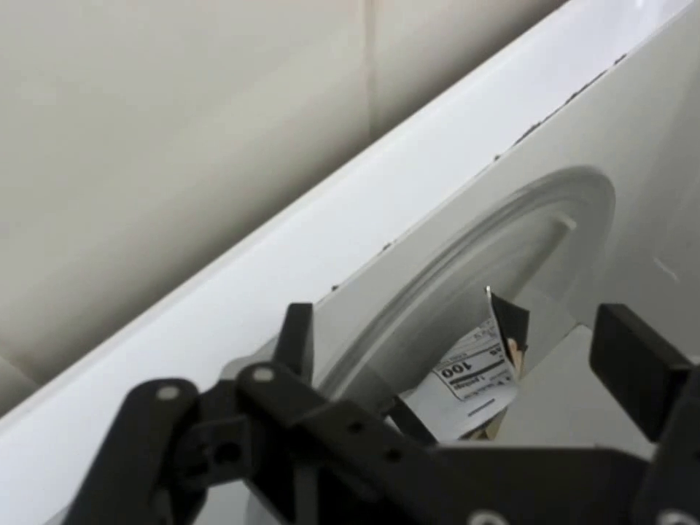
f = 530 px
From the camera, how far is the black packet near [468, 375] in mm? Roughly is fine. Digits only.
265

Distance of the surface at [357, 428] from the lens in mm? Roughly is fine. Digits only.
91

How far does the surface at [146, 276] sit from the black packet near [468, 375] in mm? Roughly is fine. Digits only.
159

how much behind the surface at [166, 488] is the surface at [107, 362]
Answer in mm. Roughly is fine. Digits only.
75

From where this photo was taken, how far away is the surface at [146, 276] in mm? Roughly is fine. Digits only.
189

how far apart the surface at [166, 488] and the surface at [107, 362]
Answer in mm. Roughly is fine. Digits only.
86

